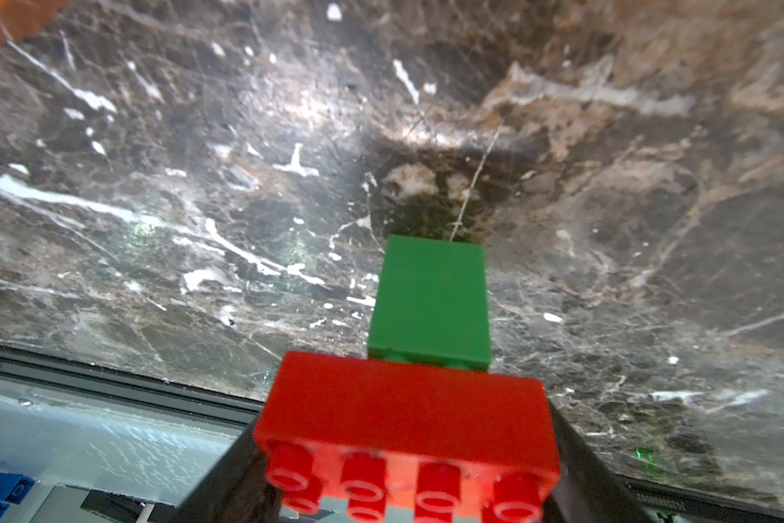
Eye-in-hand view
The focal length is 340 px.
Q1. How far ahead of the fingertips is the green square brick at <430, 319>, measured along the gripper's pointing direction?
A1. The green square brick at <430, 319> is 9 millimeters ahead.

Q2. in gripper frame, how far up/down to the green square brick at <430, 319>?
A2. In the gripper's own frame, the vertical correction needed to align with the green square brick at <430, 319> is 26 millimeters up.

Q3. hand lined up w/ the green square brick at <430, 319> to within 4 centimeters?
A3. yes

